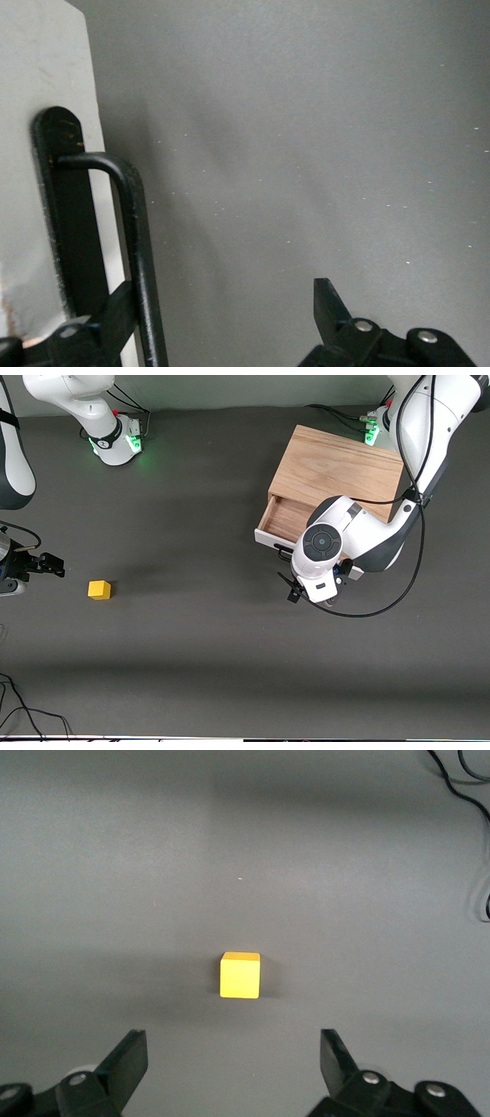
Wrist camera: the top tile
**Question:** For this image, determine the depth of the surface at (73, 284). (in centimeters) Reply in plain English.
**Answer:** The range from the camera to the surface at (73, 284) is 14 cm.

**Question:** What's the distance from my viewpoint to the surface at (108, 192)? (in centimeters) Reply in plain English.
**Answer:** Looking through the camera, the surface at (108, 192) is about 17 cm away.

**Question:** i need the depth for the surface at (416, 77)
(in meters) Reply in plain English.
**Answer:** The camera is separated from the surface at (416, 77) by 0.26 m.

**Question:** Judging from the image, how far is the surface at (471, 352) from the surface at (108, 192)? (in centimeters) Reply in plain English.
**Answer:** From the surface at (471, 352) to the surface at (108, 192) it is 37 cm.

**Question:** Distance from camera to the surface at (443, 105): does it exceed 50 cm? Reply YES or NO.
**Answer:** NO

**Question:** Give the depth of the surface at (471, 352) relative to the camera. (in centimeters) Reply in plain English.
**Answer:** In camera coordinates, the surface at (471, 352) has a depth of 30 cm.

